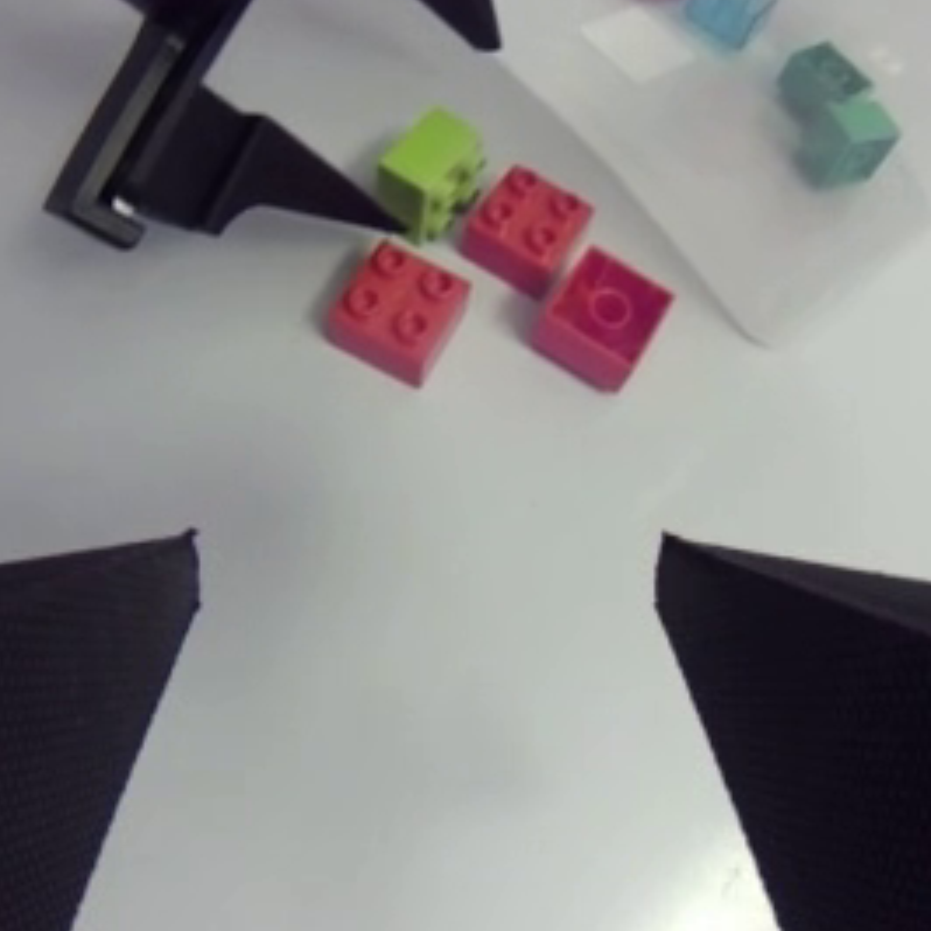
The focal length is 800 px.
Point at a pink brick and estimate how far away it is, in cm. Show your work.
Position in the image: (603, 309)
Edge pixels: (558, 293), (644, 346)
Apparent size = sqrt((644 - 558)**2 + (346 - 293)**2) = 101 px
Physical size ~ 3.2 cm
Distance = focal length * physical size / apparent size = 800 * 3.2 / 101 = 25.3 cm
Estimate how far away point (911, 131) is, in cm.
32.3
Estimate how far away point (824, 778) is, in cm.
6.3
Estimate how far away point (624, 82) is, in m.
0.31
